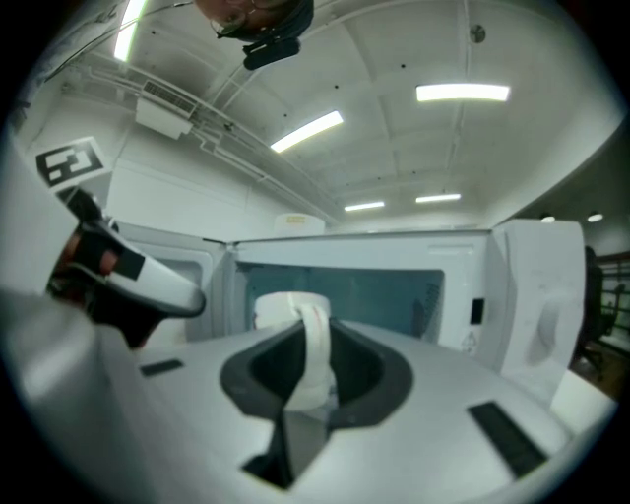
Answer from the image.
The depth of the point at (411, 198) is 4.53 m.
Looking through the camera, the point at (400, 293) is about 0.33 m away.
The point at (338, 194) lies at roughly 5.27 m from the camera.
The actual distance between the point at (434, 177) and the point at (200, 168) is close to 5.92 m.
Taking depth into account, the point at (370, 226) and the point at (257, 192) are 4.08 m apart.
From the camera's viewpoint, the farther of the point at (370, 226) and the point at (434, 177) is the point at (370, 226).
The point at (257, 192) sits 3.36 m from the camera.
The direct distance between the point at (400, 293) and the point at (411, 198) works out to 5.51 m.
